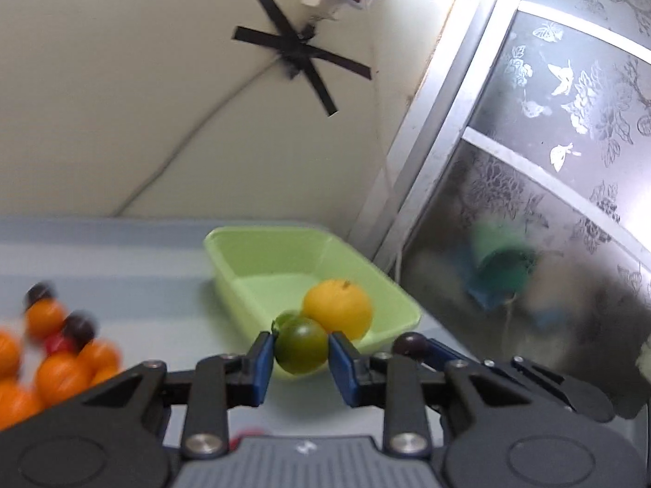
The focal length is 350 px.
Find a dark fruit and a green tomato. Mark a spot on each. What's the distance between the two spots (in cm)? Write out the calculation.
Dark fruit: at (81, 326), depth ≈ 19.8 cm
Green tomato: at (301, 347), depth ≈ 13.9 cm
Gap across the image ≈ 15.1 cm
Depth gap = 19.8 - 13.9 = 5.9 cm
Distance = sqrt(gap across the image^2 + depth gap^2) = sqrt(15.1^2 + 5.9^2) = 16.2 cm
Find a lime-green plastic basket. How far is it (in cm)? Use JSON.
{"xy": [265, 268], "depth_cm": 38.0}
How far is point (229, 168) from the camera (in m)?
0.445
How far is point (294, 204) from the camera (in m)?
0.548
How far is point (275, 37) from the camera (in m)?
0.359
